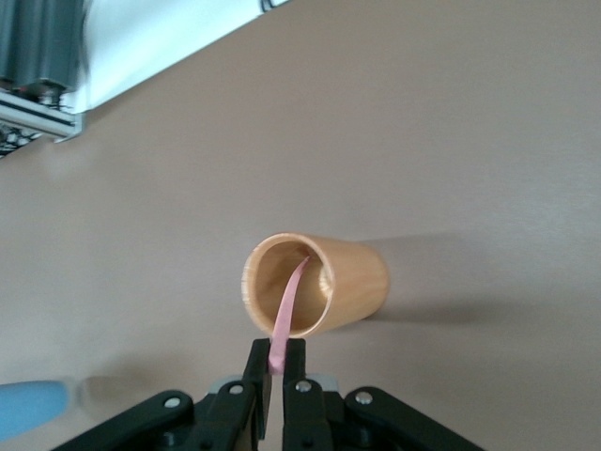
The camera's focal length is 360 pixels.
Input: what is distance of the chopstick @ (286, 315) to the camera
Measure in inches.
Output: 7.3 in
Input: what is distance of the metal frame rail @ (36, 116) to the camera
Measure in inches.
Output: 24.7 in
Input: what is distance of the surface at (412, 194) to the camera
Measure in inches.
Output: 14.2 in
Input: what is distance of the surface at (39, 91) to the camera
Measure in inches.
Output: 26.8 in
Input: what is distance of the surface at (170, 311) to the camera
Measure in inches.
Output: 20.4 in
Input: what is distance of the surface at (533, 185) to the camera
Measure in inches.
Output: 12.1 in
